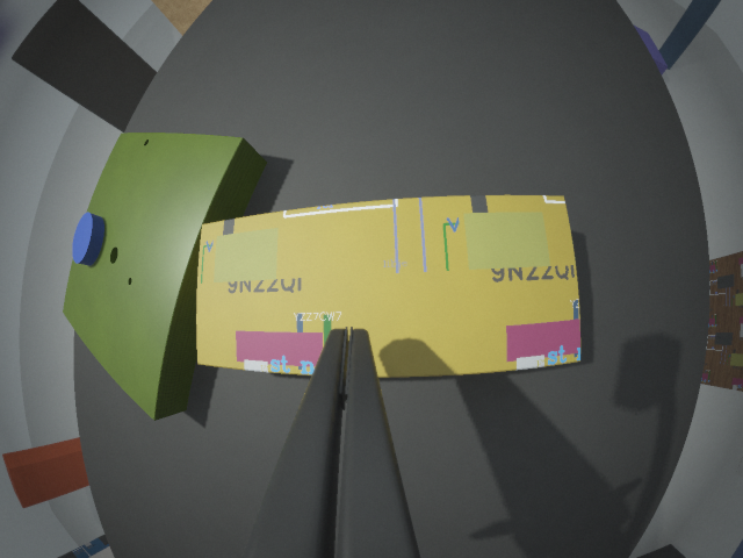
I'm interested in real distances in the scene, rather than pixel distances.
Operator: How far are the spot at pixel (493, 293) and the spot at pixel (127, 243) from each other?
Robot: Approximately 26.8 cm.
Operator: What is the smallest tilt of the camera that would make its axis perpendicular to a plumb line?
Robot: Approximately 78°.
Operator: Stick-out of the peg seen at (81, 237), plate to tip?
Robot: Approximately 1.5 cm.
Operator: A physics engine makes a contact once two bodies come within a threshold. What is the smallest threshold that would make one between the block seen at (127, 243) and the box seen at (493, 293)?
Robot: Approximately 0.9 cm.
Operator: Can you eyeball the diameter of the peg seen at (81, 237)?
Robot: Approximately 5.1 cm.
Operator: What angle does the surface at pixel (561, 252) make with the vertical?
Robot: Approximately 90°.
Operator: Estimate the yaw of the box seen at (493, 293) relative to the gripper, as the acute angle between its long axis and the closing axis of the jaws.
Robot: Approximately 2°.
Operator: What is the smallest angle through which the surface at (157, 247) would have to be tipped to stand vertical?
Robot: Approximately 90°.
